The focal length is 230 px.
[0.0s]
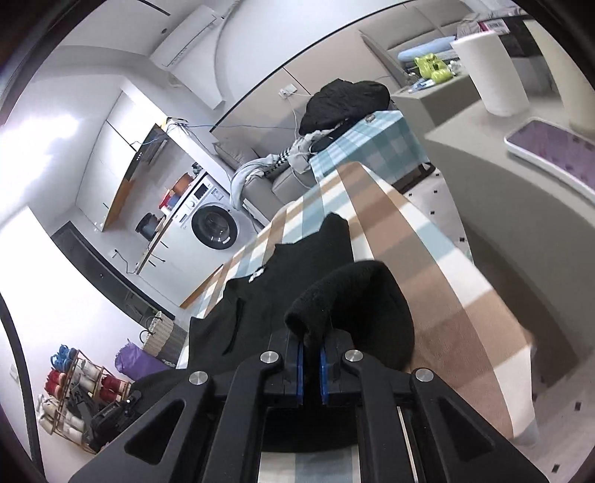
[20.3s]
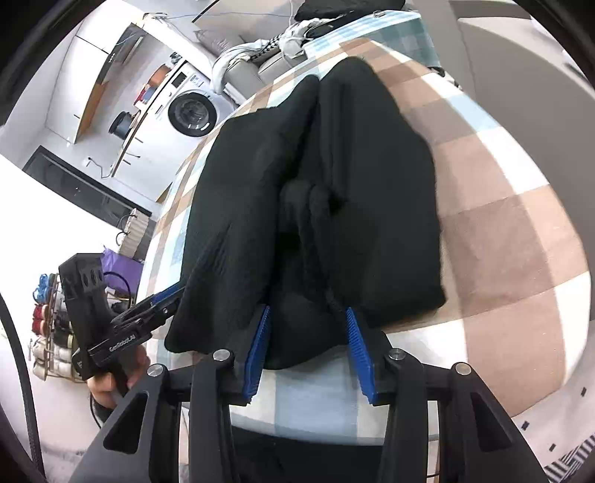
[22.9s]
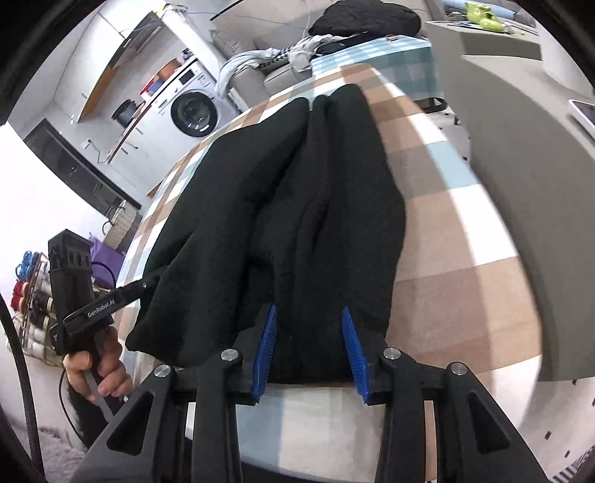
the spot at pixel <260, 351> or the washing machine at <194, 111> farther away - the washing machine at <194, 111>
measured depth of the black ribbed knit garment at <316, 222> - 153 mm
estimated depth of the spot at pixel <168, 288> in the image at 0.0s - 2363 mm
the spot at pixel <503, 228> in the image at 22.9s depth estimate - 102 mm
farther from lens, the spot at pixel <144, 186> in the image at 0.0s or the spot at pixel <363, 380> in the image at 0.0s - the spot at pixel <144, 186> in the image at 0.0s
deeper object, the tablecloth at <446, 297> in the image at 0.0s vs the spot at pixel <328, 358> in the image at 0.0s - the tablecloth at <446, 297> in the image at 0.0s
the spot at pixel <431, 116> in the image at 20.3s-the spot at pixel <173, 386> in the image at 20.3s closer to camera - the spot at pixel <173, 386> in the image at 20.3s
